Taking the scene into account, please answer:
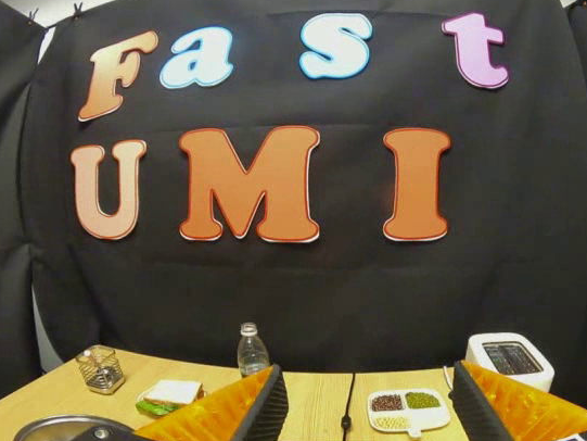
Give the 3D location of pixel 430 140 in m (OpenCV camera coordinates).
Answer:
(0.335, -0.228, 0.792)

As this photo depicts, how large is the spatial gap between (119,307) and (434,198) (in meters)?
0.95

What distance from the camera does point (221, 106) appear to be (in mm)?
861

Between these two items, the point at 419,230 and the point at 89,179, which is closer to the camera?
the point at 419,230

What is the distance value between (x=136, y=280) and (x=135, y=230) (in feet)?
0.52

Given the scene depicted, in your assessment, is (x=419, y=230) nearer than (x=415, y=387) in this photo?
No

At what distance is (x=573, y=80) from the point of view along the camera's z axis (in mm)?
725

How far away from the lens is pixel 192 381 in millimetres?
703

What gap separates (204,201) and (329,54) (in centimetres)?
54.3

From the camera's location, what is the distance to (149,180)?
89.2 cm

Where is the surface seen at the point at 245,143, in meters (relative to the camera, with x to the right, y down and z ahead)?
(-0.125, -0.216, 0.852)

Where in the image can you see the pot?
[48, 437]

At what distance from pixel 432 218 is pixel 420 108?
32.4 cm

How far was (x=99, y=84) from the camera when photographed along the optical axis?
36.28 inches

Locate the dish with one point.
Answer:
(407, 408)

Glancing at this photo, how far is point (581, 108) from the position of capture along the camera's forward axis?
0.72m

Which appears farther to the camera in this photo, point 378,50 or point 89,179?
point 89,179

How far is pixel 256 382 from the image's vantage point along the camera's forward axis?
13.5 cm

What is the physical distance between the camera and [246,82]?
0.85 m
